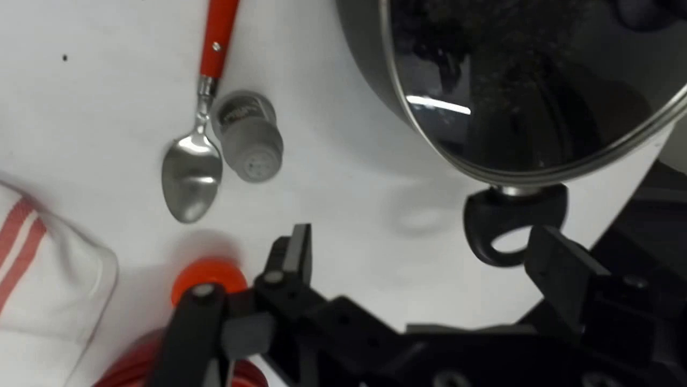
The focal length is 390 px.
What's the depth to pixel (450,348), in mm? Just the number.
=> 89
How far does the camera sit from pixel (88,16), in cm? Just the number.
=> 22.0
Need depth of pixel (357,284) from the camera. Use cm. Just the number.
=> 39.5
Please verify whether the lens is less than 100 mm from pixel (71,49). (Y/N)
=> N
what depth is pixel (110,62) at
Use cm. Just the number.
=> 23.5
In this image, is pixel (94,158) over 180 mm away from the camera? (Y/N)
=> Y
